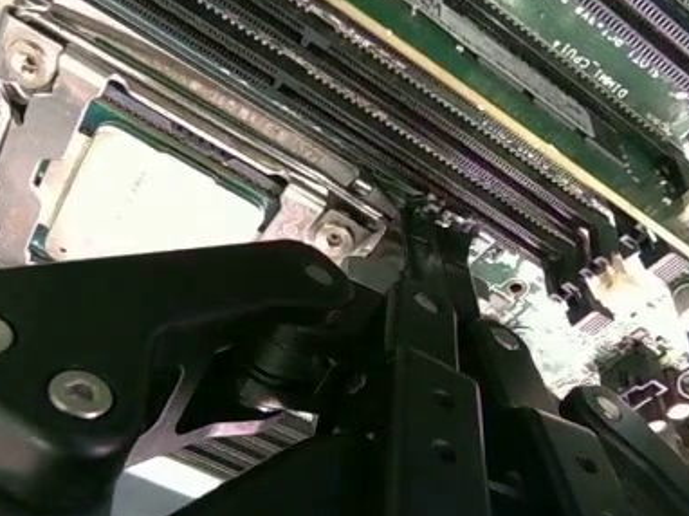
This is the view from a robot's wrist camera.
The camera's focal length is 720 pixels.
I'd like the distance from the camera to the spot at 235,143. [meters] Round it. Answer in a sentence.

The z-distance from the camera to the spot at 235,143 is 0.15 m.

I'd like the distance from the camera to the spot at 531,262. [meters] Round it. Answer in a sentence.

The z-distance from the camera to the spot at 531,262 is 0.16 m.

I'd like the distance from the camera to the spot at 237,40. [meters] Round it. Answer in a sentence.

The z-distance from the camera to the spot at 237,40 is 0.13 m.

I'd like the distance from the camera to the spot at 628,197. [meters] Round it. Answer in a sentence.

The z-distance from the camera to the spot at 628,197 is 0.11 m.

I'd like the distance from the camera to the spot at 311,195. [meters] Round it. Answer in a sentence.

The z-distance from the camera to the spot at 311,195 is 0.15 m.

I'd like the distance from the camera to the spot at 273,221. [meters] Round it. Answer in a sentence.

The z-distance from the camera to the spot at 273,221 is 0.15 m.

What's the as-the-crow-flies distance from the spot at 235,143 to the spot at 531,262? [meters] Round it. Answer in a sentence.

The vector from the spot at 235,143 to the spot at 531,262 has a length of 0.07 m.

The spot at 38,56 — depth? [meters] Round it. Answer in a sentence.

The spot at 38,56 sits 0.14 m from the camera.

